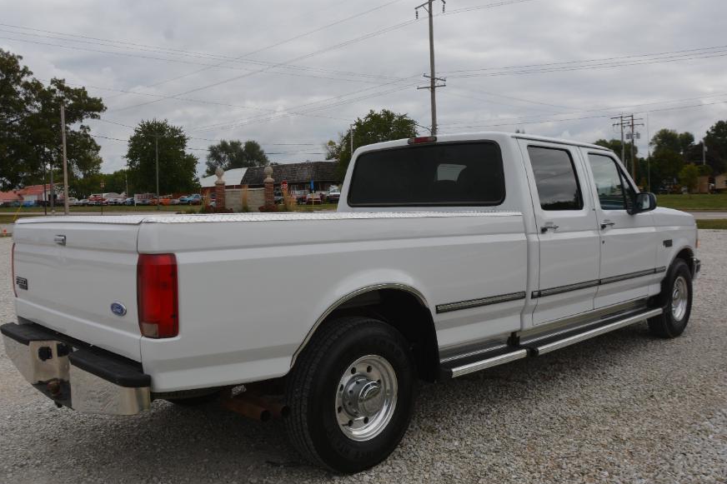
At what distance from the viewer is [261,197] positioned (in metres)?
38.7

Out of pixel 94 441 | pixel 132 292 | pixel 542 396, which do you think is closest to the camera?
pixel 132 292

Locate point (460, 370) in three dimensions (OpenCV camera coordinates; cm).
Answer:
(59, 79, 365)

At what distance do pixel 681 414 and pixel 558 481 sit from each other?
1.49 meters

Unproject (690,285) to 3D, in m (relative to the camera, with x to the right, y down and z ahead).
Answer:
(3.62, 0.48, 6.64)

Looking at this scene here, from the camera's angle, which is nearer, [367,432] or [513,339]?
[367,432]

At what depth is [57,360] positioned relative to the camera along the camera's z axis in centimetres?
309

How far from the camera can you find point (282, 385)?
3.15m

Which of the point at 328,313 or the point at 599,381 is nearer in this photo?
the point at 328,313

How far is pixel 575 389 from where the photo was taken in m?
4.76

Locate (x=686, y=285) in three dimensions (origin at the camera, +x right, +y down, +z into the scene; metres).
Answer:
(3.52, 0.47, 6.54)

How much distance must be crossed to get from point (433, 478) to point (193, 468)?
1.38 meters

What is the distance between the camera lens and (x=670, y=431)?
12.6 feet

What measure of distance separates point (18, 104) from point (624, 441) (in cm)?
5268

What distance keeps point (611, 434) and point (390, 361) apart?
1.61 meters

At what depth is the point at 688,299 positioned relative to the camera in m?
6.56

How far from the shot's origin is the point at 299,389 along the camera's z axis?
3018mm

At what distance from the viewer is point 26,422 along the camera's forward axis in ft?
13.6

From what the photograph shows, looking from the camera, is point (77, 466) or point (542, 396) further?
point (542, 396)

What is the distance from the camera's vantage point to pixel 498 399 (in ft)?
14.9

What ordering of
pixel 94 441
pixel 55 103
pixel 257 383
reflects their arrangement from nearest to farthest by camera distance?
pixel 257 383, pixel 94 441, pixel 55 103

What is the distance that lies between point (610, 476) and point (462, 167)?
7.92 ft

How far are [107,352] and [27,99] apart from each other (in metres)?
53.3
